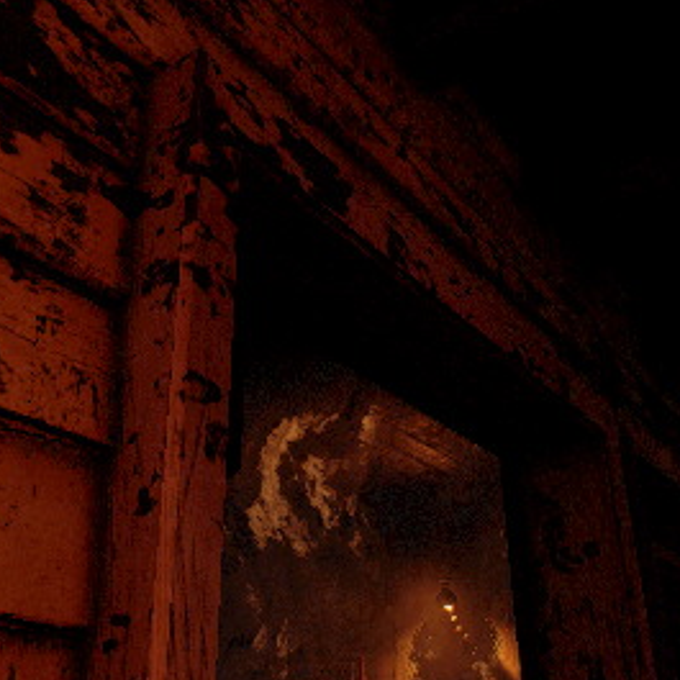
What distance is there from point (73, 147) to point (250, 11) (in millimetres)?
639

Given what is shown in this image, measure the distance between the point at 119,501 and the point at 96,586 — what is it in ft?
0.33

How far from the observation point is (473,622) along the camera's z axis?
9871mm

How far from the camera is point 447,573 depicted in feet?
33.7

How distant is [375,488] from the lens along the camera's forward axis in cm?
899

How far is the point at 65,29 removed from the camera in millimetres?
1140

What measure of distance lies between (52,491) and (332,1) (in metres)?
1.39

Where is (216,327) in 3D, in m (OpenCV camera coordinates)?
(-0.17, -0.02, 1.05)

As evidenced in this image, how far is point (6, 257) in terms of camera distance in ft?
3.12

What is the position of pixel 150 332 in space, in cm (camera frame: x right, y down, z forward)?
(-25, -1, 103)

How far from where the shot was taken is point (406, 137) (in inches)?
82.4

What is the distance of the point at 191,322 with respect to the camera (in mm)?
1011

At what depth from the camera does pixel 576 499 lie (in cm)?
236

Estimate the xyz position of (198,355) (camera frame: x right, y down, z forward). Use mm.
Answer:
(-181, 20, 1006)

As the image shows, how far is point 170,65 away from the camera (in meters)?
1.31
